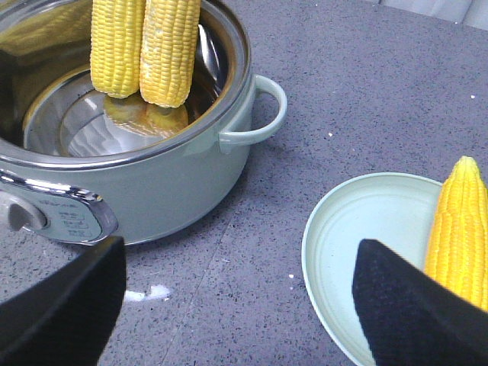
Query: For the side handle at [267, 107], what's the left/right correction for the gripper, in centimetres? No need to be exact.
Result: About 3 centimetres to the right.
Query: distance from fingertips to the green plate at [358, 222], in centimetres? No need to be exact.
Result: Close to 27 centimetres.
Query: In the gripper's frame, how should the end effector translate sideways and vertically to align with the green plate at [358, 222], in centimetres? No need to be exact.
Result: Go 11 centimetres to the right and 11 centimetres down.
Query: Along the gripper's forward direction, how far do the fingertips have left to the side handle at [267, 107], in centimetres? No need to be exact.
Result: 36 centimetres ahead.
